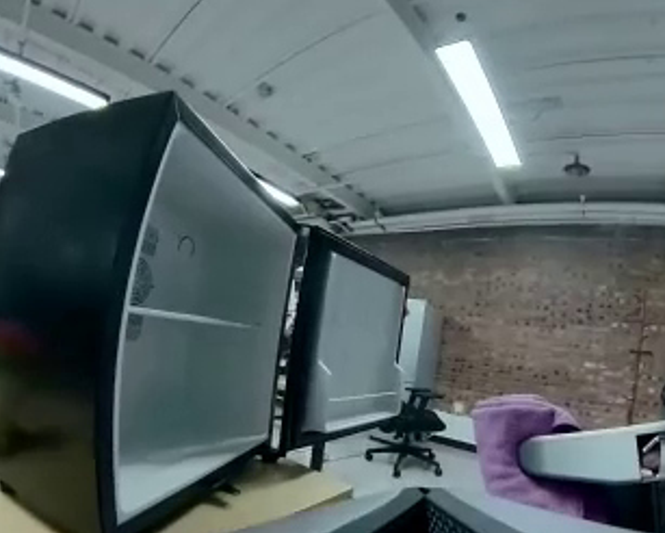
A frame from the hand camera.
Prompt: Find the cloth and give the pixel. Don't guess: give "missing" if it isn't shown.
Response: (523,427)

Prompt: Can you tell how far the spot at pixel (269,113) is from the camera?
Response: 3.01 m

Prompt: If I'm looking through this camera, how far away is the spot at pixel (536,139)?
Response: 2.37 m

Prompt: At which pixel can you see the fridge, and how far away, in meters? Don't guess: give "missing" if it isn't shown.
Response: (131,349), 0.50 m

